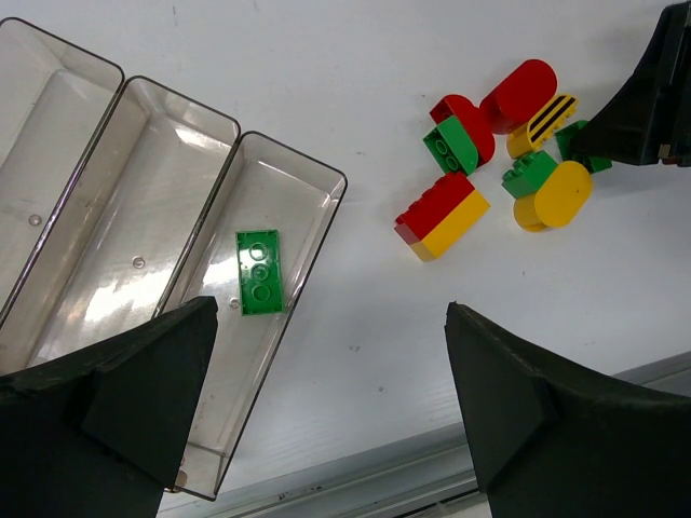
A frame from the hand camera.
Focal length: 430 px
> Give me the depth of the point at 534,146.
about 34.9 cm
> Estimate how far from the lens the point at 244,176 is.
about 33.5 cm
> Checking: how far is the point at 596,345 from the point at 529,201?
about 15.1 cm
